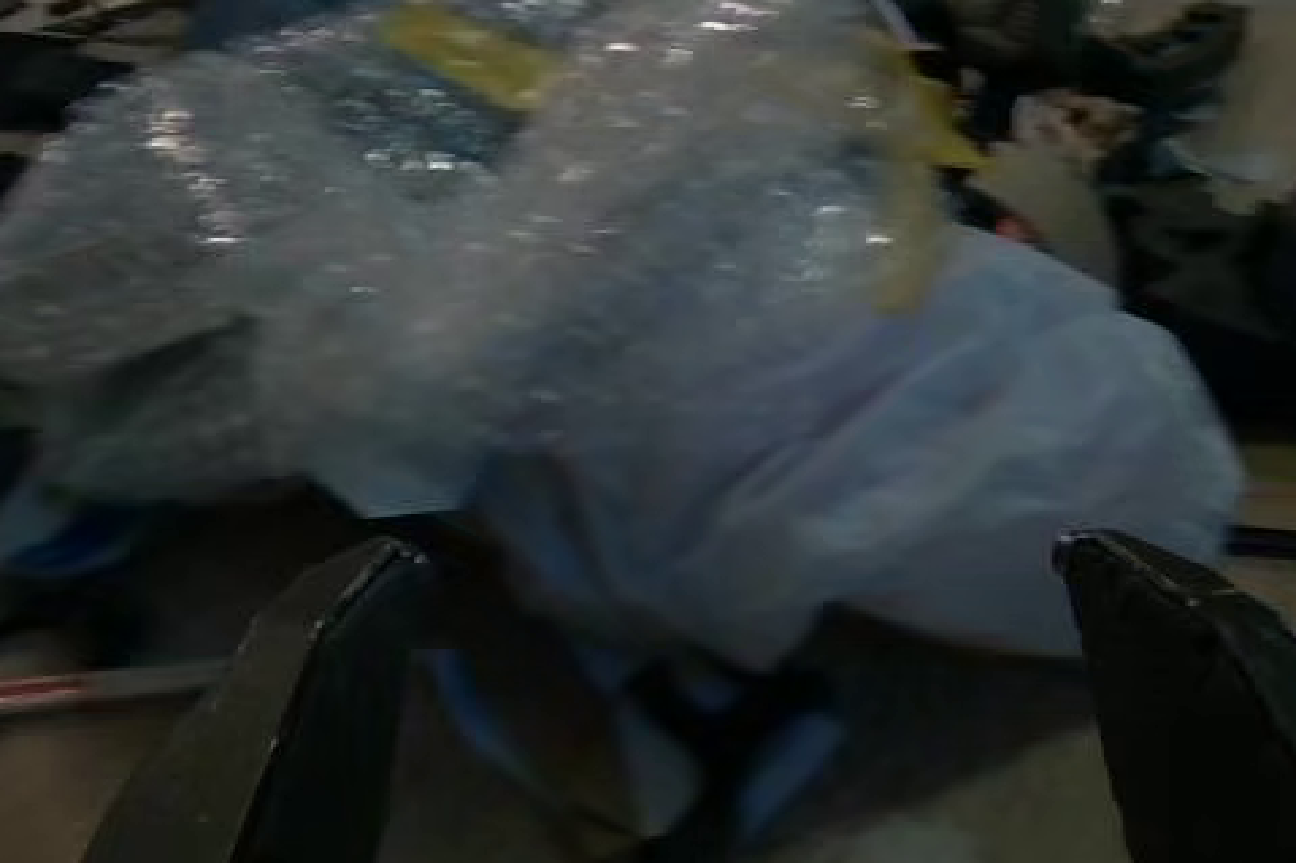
Need the bubble wrap's length. In inches, please.
=> 7.4 in.
please estimate depth for the bubble wrap
In inches, please.
=> 7.4 in.
